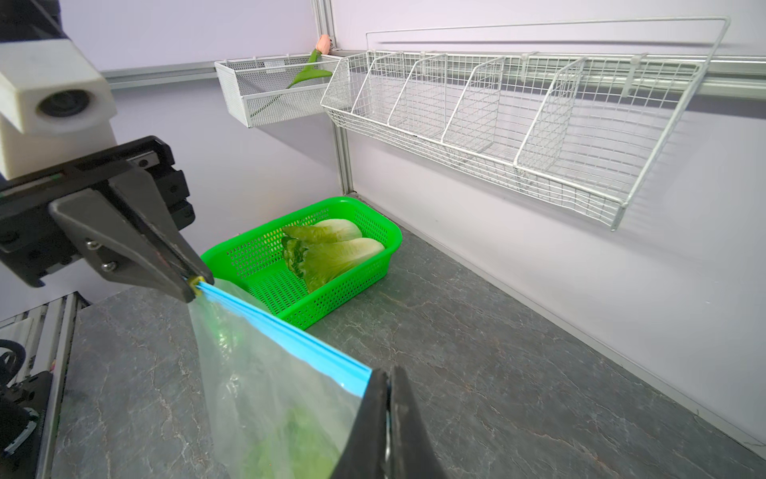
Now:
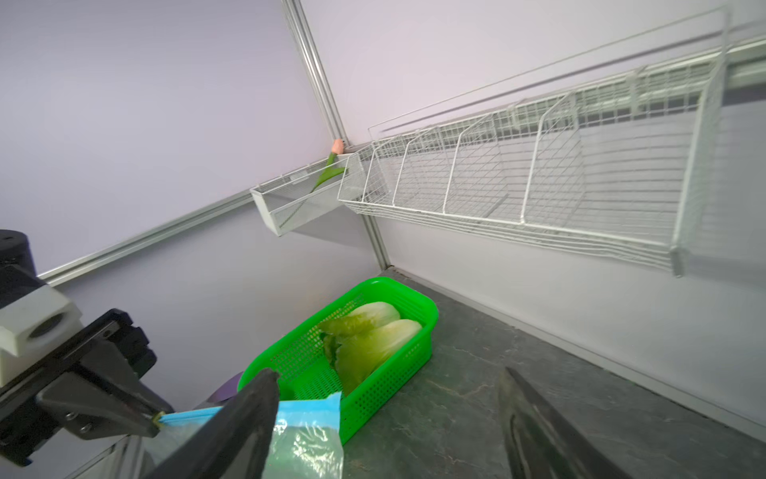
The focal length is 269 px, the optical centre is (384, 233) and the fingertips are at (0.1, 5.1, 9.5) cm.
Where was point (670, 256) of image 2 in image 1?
[617, 211]
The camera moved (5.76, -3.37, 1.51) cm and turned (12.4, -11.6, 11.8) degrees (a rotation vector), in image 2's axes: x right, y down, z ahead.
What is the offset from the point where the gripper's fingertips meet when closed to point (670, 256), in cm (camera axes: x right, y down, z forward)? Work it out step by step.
In image 1: (617, 211)
Lens distortion: small
Corrected for the turn = (617, 211) rotated by (-12.4, 11.6, -11.8) degrees = (723, 207)
Parallax in x = 723 - 670 = 53 px
Pixels from centre = 723 - 384 = 339 px
Depth = (focal length * move right - pixels from centre * move ahead) / parallax = (269 * 5.76 - 339 * 1.51) / 53 = (1549.44 - 511.89) / 53 = 1037.55 / 53 = 19.6 cm
Right of the camera = (x - centre x) * depth / focal length = (670 - 384) * 19.6 / 269 = 20.8 cm
Down from the camera = (y - centre y) * depth / focal length = (256 - 233) * 19.6 / 269 = 1.7 cm
Offset = (right, down, depth) - fingertips = (20.8, 1.7, 19.6) - (0.1, 5.1, 9.5) = (20.7, -3.4, 10.1) cm
Would the fingertips close on that exact spot? no
